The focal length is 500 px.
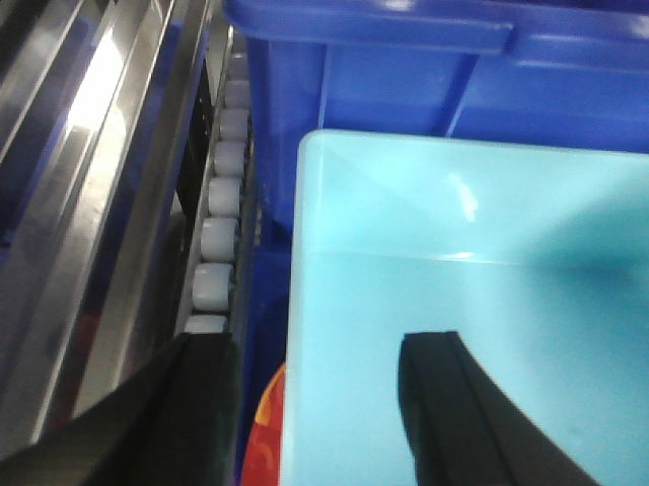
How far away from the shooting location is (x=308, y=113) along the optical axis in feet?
0.838

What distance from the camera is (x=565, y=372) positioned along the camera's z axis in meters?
0.295

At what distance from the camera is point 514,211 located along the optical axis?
11.46 inches

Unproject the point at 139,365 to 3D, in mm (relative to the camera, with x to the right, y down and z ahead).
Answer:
(-110, 94, 320)

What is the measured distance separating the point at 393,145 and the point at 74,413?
221mm

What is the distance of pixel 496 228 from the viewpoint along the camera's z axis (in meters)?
0.305

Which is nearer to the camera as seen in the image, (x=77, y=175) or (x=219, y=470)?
(x=219, y=470)

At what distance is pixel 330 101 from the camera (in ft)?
0.813

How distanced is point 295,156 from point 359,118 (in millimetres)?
48

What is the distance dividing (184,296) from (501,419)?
25.9cm

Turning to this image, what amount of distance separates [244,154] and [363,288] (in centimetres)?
14.6

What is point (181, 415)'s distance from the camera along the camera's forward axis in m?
0.082

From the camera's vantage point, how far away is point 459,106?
0.241 metres

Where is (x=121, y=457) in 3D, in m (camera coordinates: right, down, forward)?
(-0.027, 0.034, 0.070)

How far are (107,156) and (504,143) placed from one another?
9.86 inches

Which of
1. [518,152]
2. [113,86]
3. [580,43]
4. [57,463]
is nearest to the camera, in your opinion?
[57,463]

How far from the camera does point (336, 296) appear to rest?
30.8 cm

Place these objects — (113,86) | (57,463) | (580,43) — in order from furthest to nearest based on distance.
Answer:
1. (113,86)
2. (580,43)
3. (57,463)

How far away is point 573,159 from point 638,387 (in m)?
0.150

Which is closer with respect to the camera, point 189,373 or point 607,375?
point 189,373

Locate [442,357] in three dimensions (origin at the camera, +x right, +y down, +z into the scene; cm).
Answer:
(2.5, 2.7, 9.6)

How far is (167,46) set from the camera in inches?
17.41

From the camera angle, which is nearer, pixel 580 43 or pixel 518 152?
pixel 580 43
